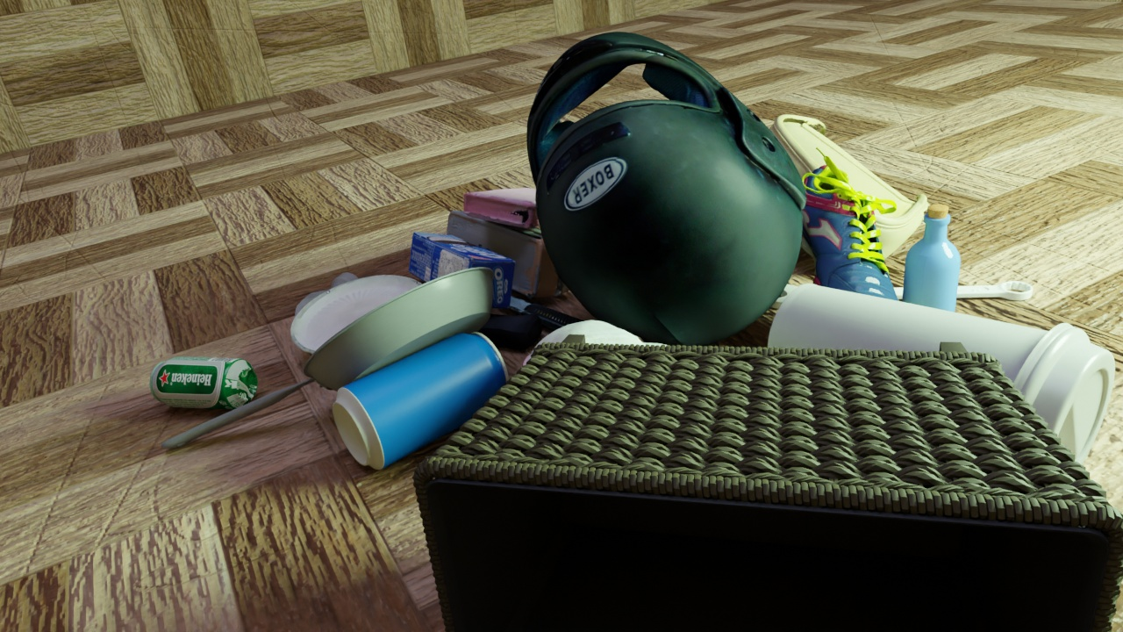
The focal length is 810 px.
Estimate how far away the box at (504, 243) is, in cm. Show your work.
Opposite edges: (457, 210), (558, 295)
Actual size across the view ≈ 16.6 cm
Size in the image = √((558 − 457)² + (295 − 210)²) = 132 px
Distance from the camera = focal length × actual size / size in the image = 810 × 16.6 / 132 = 101.9 cm
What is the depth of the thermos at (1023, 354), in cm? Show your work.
Opposite edges: (784, 287), (1107, 407)
Actual size across the view ≈ 26.3 cm
Size in the image = √((1107 − 784)² + (407 − 287)²) = 345 px
Distance from the camera = focal length × actual size / size in the image = 810 × 26.3 / 345 = 61.7 cm
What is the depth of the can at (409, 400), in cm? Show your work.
Opposite edges: (341, 438), (503, 358)
Actual size across the view ≈ 16.3 cm
Size in the image = √((503 − 341)² + (438 − 358)²) = 181 px
Distance from the camera = focal length × actual size / size in the image = 810 × 16.3 / 181 = 72.9 cm
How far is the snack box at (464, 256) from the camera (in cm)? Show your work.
Opposite edges: (410, 248), (512, 285)
Actual size across the view ≈ 12.9 cm
Size in the image = √((512 − 410)² + (285 − 248)²) = 109 px
Distance from the camera = focal length × actual size / size in the image = 810 × 12.9 / 109 = 95.9 cm
